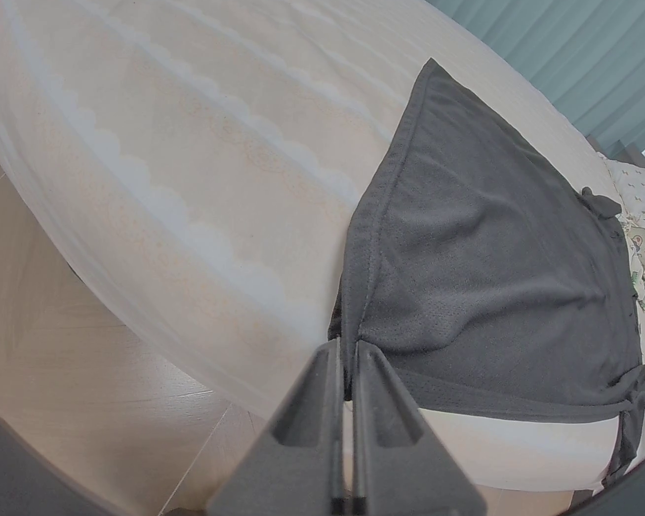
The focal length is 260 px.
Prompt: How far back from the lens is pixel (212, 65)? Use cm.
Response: Roughly 15.3 cm

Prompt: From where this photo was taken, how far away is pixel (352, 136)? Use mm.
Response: Roughly 171 mm

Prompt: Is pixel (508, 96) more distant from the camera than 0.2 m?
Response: Yes

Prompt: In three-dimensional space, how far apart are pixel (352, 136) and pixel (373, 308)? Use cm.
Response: Roughly 12.3 cm

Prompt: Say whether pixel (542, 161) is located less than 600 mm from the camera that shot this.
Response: Yes

